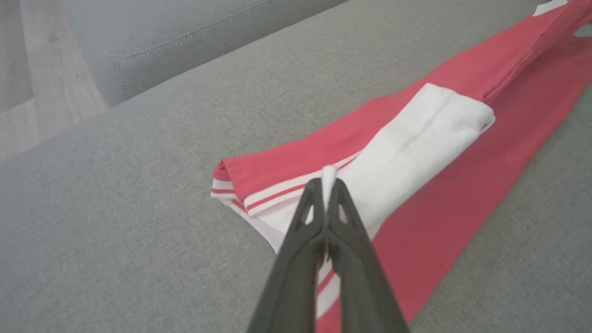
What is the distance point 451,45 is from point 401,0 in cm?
13.2

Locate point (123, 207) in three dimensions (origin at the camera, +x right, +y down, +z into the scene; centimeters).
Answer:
(-14.4, 3.5, 25.2)

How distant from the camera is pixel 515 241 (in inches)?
7.78

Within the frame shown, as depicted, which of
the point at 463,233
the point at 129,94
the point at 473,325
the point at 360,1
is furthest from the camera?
the point at 129,94

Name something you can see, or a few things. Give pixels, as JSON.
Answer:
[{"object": "garment", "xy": [476, 80]}]

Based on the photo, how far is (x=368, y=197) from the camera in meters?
0.125

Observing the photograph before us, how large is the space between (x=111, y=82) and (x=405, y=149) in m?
0.503

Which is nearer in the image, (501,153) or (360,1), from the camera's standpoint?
(501,153)

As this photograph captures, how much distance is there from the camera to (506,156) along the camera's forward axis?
0.737 feet

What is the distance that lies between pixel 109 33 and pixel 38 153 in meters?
0.253

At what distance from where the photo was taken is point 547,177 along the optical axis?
21.9cm

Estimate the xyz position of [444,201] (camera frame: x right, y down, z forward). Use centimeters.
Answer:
(11.4, 2.7, 21.0)

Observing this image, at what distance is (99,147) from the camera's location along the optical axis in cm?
30.4

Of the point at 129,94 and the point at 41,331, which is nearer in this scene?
the point at 41,331

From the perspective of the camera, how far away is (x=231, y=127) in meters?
0.285

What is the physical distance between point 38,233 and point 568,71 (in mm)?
524

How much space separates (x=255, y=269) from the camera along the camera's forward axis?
0.208m

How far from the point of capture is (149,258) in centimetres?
22.4
